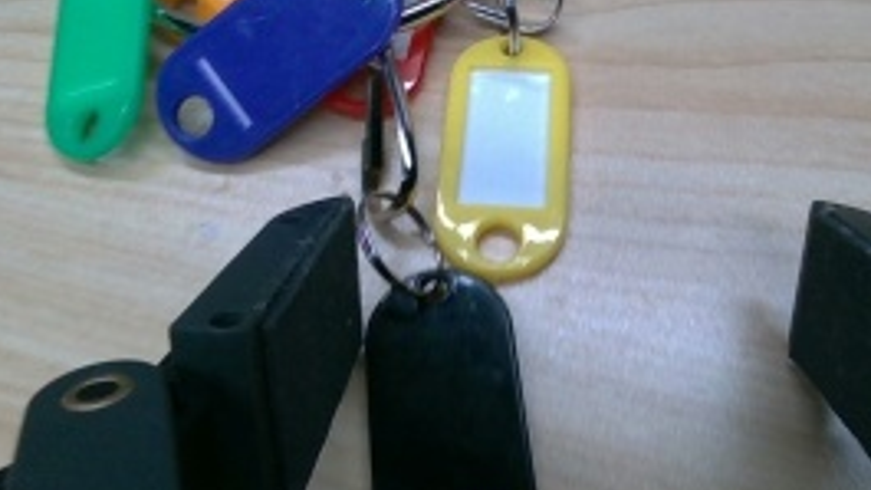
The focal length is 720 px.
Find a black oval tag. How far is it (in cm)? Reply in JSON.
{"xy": [451, 448], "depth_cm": 9.7}
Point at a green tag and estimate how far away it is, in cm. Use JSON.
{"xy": [100, 31], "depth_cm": 12.5}
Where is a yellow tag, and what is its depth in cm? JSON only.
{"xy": [504, 156], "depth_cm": 12.0}
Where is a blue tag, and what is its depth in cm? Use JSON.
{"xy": [281, 44], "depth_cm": 11.8}
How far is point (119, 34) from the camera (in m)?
0.123
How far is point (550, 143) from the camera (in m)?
0.121
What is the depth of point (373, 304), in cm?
11.2
